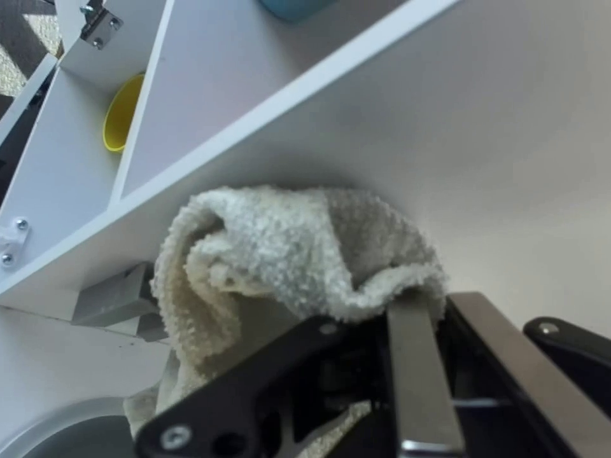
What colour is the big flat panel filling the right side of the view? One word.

White

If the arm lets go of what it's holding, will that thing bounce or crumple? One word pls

Crumple

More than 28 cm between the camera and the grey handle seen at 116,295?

no

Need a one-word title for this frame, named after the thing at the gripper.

Towel

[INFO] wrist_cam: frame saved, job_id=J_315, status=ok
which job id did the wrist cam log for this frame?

J_315

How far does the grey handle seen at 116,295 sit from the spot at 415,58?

15.6 cm

